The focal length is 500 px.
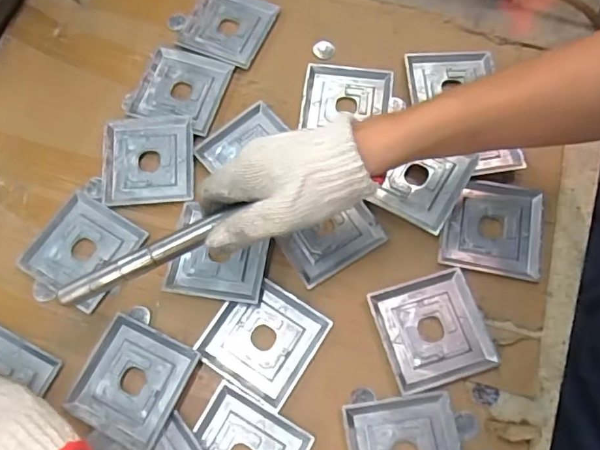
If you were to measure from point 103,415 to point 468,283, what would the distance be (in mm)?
334

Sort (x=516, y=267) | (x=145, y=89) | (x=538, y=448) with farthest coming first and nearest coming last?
1. (x=145, y=89)
2. (x=516, y=267)
3. (x=538, y=448)

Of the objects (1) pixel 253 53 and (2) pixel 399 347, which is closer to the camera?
(2) pixel 399 347

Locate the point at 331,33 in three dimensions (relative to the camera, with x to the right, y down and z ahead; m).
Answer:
(0.034, -0.207, 0.546)

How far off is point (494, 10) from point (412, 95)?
0.473 ft

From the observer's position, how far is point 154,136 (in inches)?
19.76

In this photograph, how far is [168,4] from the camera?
1.886 feet

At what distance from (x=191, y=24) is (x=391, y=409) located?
0.45 meters

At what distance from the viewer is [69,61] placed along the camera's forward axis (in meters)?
0.54

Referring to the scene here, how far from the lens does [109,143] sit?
499 millimetres

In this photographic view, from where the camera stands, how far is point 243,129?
0.51 meters

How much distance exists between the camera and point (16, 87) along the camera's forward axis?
1.735ft

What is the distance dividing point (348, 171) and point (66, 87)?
359 millimetres

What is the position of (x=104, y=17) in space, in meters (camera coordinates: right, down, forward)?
(-0.222, -0.235, 0.566)

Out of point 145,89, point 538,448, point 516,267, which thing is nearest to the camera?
point 538,448

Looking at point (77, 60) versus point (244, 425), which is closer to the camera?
point (244, 425)

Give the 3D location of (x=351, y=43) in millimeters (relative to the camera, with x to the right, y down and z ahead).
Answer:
(55, -194, 541)

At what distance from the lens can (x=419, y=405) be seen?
1.386 feet

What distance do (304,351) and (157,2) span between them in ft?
1.40

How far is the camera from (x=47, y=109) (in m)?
0.52

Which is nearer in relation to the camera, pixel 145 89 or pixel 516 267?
pixel 516 267

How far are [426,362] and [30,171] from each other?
0.42 m

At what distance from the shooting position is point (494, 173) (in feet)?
1.58
